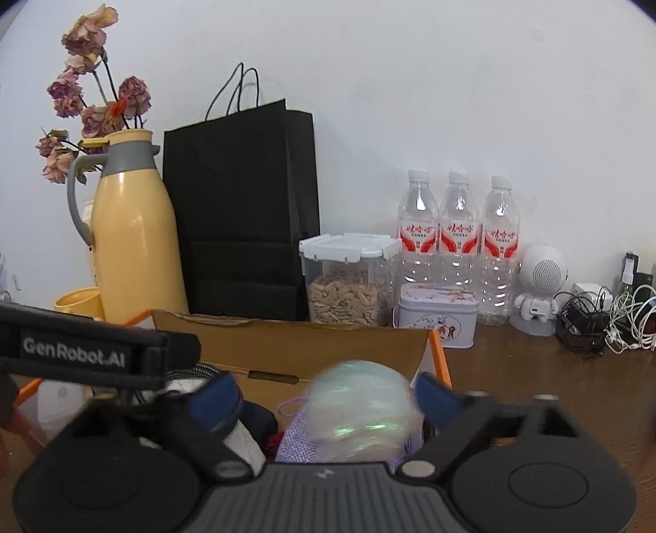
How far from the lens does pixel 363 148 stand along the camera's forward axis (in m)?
0.494

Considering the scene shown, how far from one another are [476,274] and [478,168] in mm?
170

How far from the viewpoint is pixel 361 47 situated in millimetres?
449

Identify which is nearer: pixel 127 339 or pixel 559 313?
pixel 127 339

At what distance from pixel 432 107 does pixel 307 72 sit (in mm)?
220

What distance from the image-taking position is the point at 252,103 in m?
0.525

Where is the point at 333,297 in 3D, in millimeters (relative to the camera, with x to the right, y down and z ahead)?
(8, 41, 417)

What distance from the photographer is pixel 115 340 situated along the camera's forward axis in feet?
0.273

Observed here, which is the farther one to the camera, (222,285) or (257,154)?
(222,285)

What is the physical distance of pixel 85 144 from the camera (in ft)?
1.061

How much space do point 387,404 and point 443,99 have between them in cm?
46.9

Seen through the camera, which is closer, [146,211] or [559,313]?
[146,211]

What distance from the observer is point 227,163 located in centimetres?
44.8

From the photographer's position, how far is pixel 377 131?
481 mm

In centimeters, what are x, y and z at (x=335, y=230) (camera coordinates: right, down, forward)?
(1.3, -6.2, 54.1)

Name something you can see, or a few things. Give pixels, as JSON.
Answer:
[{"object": "lilac mesh pouch", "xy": [296, 441]}]

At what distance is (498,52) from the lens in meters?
0.384

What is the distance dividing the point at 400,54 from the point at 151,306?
54.9 cm
